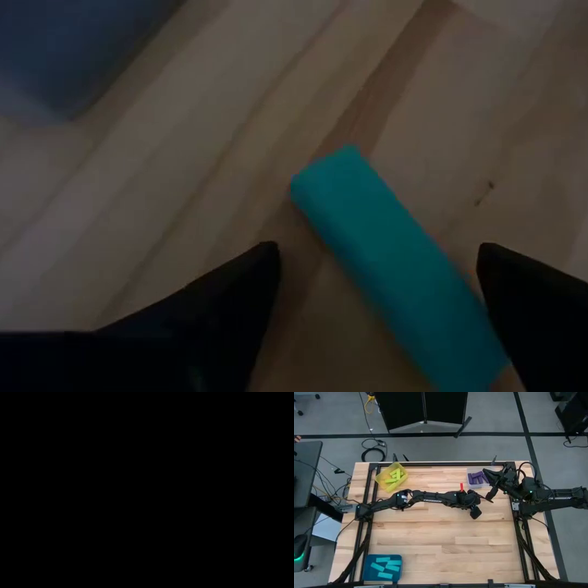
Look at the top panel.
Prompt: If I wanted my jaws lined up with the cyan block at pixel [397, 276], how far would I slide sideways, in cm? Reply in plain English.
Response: Roughly 0.3 cm to the right for the cyan block at pixel [397, 276].

